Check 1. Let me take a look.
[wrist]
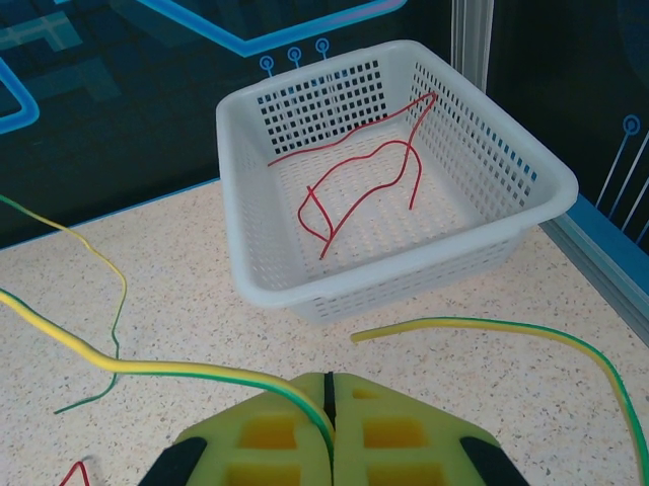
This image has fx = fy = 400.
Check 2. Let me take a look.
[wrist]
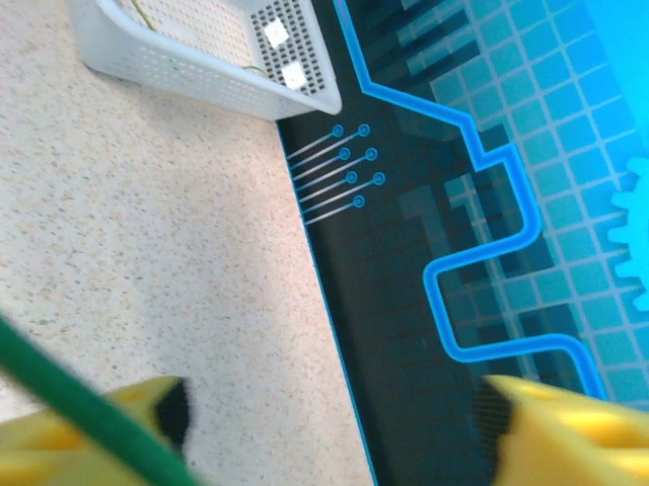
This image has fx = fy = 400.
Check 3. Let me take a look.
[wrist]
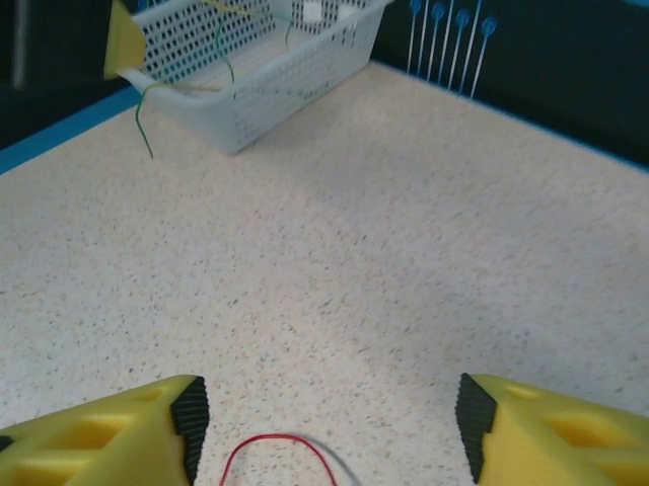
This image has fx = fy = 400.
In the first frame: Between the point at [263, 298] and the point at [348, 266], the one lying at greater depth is the point at [348, 266].
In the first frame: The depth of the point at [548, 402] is 29cm.
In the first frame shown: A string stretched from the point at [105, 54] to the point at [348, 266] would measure 37cm.
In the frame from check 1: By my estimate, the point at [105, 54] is 45cm from the camera.
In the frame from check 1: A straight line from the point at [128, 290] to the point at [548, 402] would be 43cm long.
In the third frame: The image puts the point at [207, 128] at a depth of 44cm.
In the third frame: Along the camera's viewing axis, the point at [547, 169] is 44cm out.
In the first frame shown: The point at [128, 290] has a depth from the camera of 46cm.
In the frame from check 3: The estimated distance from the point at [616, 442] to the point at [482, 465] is 3cm.
